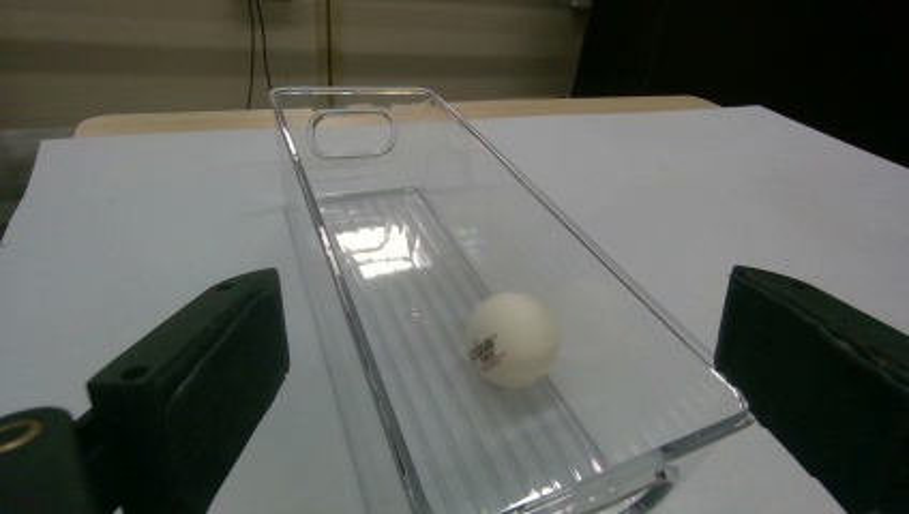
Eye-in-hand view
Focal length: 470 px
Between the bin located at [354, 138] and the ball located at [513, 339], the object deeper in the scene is the bin.
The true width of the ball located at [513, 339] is 0.036 meters.
